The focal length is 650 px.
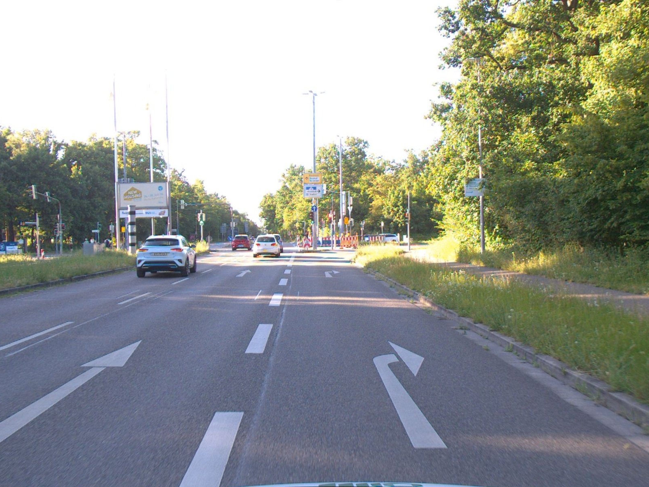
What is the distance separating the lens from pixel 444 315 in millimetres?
13329

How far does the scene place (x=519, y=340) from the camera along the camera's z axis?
908 centimetres

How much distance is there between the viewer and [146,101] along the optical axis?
145 ft

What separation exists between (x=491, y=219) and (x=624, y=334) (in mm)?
23048

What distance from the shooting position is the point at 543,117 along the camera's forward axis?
26.8 meters

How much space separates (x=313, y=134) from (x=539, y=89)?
37.8 m

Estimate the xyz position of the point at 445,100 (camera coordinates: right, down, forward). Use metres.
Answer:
(6.50, -7.34, 35.18)

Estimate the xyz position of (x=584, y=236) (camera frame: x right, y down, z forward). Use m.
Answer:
(8.20, -0.22, 20.50)

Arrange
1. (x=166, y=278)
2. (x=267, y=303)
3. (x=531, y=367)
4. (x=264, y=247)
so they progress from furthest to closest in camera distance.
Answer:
(x=264, y=247)
(x=166, y=278)
(x=267, y=303)
(x=531, y=367)

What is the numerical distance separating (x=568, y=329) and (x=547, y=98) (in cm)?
2103

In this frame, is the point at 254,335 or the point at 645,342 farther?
the point at 254,335

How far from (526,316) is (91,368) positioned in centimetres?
612

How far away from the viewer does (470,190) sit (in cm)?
2892

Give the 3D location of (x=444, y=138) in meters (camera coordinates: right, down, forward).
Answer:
(6.59, -5.45, 35.68)

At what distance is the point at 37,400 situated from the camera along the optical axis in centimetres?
636

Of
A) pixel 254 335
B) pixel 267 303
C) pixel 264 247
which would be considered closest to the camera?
pixel 254 335

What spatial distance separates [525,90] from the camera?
26.7m

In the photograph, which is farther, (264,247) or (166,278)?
(264,247)

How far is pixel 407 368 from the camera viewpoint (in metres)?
7.88

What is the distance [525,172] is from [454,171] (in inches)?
328

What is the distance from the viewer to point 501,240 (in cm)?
3230

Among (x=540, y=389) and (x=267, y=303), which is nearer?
(x=540, y=389)

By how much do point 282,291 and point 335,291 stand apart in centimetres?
149
